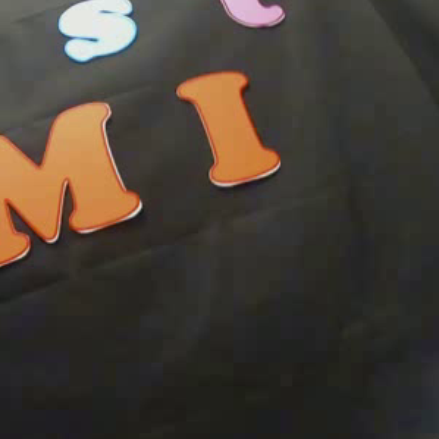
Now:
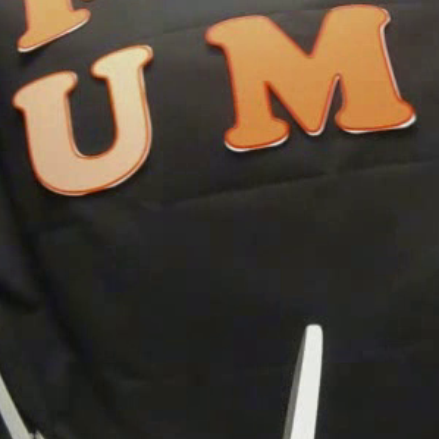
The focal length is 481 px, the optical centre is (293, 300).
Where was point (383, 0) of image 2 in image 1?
[109, 93]
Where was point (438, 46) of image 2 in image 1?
[162, 127]
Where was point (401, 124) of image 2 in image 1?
[129, 214]
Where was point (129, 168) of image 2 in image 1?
out of view
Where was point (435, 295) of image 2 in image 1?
[198, 369]
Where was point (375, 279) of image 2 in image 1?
[135, 364]
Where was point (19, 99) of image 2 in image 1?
out of view
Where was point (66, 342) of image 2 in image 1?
out of view
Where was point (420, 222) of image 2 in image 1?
[165, 303]
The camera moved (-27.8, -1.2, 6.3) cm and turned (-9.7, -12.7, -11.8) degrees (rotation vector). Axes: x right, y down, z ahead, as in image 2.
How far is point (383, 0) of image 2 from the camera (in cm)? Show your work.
Same point in image 1: (109, 93)
Lens distortion: too large to triangulate
Depth ≈ 82.9 cm
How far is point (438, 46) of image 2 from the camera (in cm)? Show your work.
Same point in image 1: (162, 127)
Lens distortion: too large to triangulate
Depth ≈ 84.8 cm
